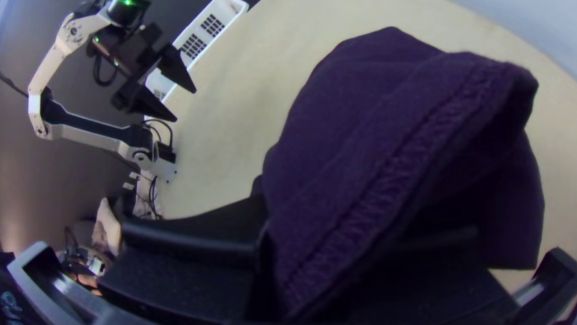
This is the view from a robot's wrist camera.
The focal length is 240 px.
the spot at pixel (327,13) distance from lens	42 centimeters
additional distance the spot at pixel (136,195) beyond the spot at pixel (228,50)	126 centimeters
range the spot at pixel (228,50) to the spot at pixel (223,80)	11 centimeters
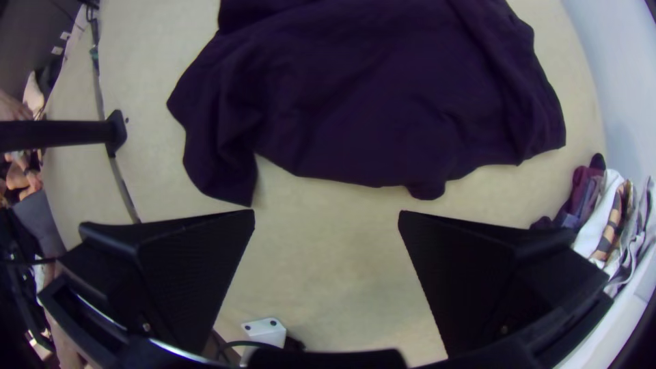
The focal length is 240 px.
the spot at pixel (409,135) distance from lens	19 centimeters
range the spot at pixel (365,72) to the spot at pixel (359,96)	2 centimeters
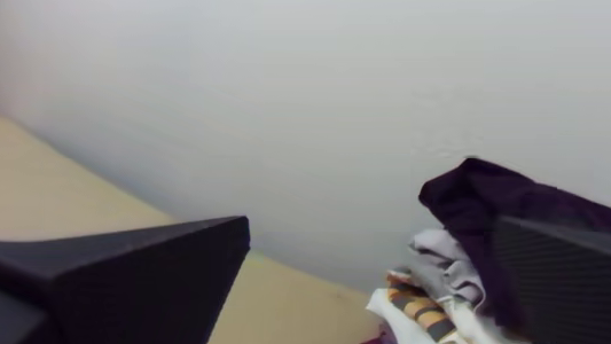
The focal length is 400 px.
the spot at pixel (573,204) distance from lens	29 centimeters
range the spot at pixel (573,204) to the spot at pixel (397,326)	20 centimeters
